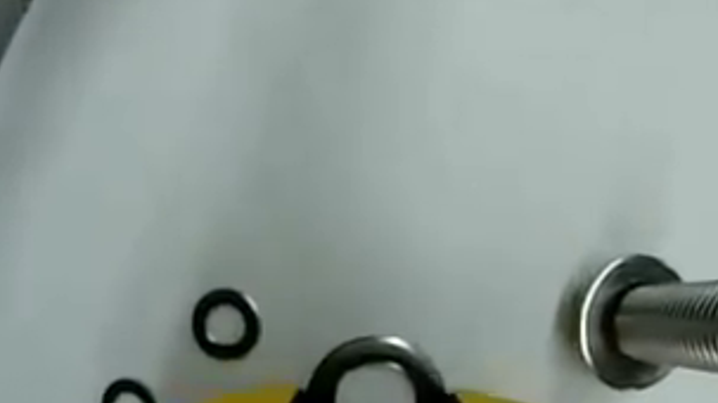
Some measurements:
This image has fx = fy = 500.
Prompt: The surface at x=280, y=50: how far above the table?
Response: 0.0 centimetres

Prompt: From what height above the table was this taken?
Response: 13.2 centimetres

